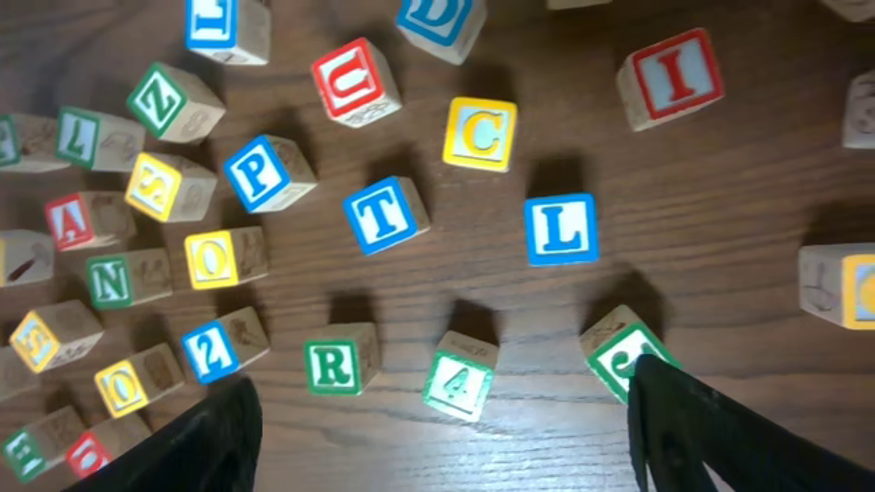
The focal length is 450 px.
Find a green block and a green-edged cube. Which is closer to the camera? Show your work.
Green block: at (107, 268), depth ≈ 25.5 cm
Green-edged cube: at (466, 356), depth ≈ 21.7 cm
Comparison: 21.7 < 25.5
Closer: green-edged cube
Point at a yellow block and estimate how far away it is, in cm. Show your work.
Pixel: (481, 125)
Edge pixels: (474, 167), (485, 101)
Span in the image = √((485 − 474)² + (167 − 101)²) = 67 px
True span ≈ 2.9 cm
Depth = focal length × true span / span in the image = 450 × 2.9 / 67 = 19.5 cm
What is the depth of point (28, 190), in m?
0.300
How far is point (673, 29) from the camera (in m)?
0.204
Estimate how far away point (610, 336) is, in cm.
19.8
